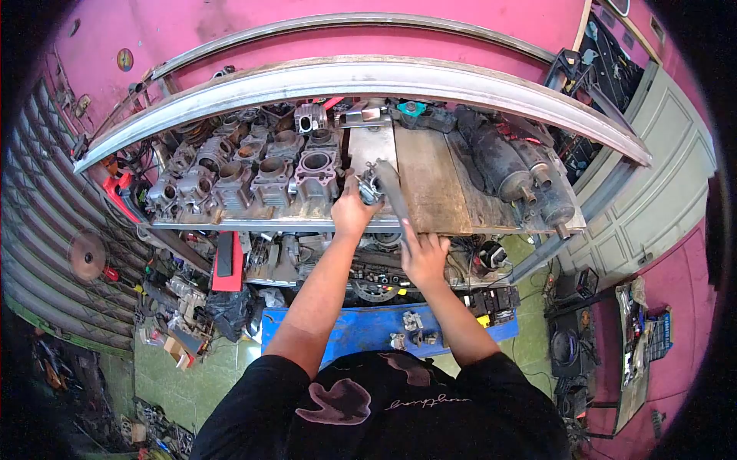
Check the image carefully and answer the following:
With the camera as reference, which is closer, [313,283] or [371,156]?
[313,283]

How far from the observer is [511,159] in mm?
486

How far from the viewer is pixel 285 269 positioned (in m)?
1.104

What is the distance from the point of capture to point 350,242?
0.492 m

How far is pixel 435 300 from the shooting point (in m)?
0.471

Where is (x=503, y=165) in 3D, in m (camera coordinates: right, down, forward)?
(0.350, -0.162, 0.497)

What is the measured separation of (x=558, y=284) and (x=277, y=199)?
78.51 inches

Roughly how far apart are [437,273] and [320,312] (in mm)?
255

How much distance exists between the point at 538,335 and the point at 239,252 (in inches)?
77.95

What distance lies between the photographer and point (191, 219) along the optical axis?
0.590 metres

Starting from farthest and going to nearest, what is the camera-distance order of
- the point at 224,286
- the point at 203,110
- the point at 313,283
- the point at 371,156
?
1. the point at 224,286
2. the point at 371,156
3. the point at 313,283
4. the point at 203,110

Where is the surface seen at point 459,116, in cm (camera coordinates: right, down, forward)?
(32.1, -38.0, 66.9)

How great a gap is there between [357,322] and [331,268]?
25.06 inches

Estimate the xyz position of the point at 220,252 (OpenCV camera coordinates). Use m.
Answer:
(-0.729, 0.110, 1.062)

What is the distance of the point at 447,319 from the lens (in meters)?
0.440

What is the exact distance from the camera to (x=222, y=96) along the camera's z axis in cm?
24.5

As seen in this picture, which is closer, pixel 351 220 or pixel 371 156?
pixel 351 220

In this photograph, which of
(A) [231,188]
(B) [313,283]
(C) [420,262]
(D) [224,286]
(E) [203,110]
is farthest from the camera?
(D) [224,286]

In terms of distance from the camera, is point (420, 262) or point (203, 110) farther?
point (420, 262)

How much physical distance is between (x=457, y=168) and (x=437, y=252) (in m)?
0.317

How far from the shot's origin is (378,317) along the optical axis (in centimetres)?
99.1

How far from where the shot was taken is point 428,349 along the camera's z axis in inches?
35.22

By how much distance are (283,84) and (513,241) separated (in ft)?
6.164
